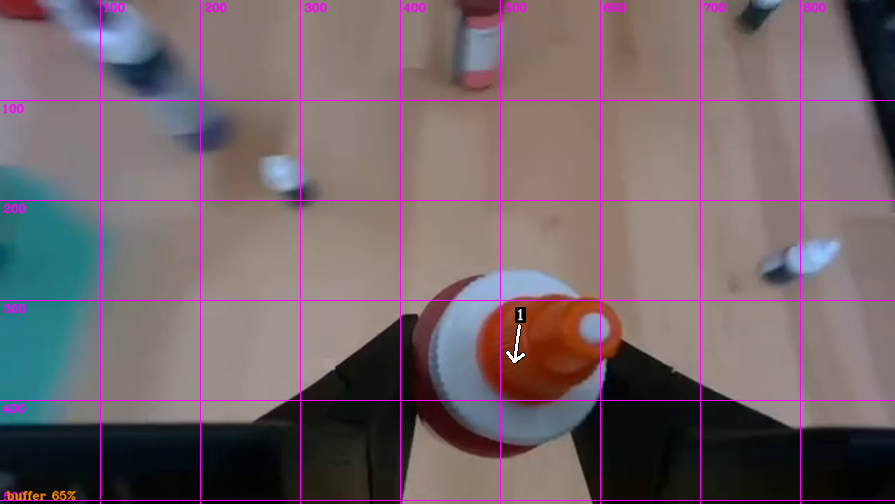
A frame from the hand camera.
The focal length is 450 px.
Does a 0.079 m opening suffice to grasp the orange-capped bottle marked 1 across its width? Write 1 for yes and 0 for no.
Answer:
1
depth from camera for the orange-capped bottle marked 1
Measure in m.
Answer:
0.064
